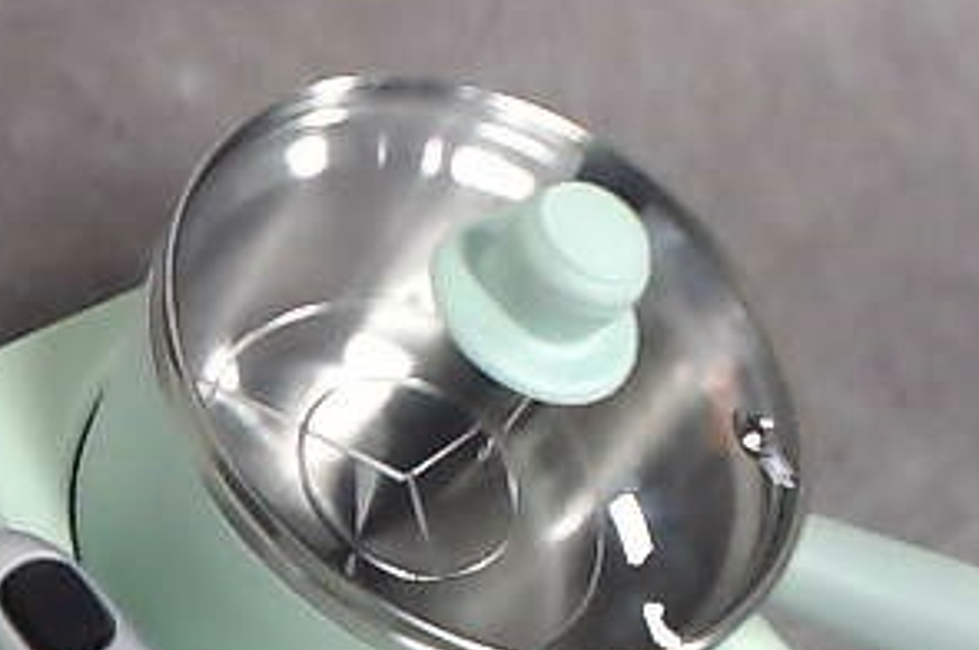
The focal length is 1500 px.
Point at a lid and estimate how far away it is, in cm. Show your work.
Pixel: (476, 376)
Edge pixels: (228, 139), (721, 631)
Size in the image = √((721 - 228)² + (631 - 139)²) = 697 px
Physical size ≈ 15.1 cm
Depth = focal length × physical size / size in the image = 1500 × 15.1 / 697 = 32.5 cm
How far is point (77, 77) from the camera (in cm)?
52.8
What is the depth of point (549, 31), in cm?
64.8
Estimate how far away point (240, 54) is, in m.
0.566
